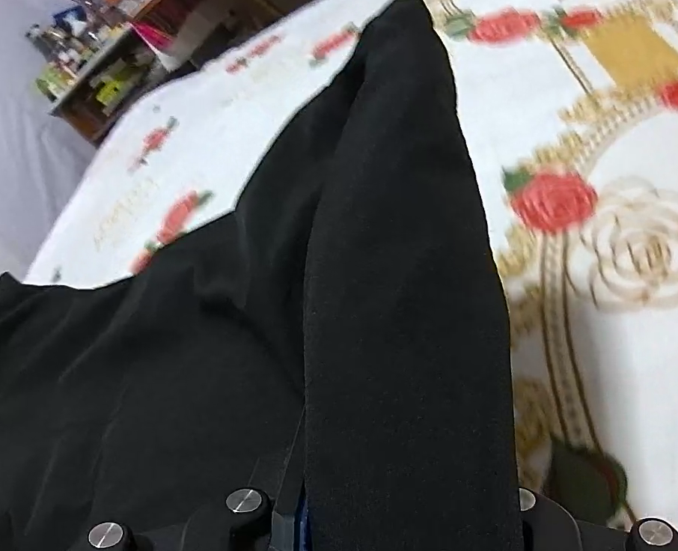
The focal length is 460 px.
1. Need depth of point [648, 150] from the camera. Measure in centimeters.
28.1 centimeters
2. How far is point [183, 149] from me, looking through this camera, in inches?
32.8 inches
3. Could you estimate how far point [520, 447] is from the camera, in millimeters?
222 millimeters
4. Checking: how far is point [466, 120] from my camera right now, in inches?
16.2 inches
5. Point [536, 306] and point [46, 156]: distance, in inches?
79.2 inches
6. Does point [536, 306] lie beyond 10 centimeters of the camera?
yep
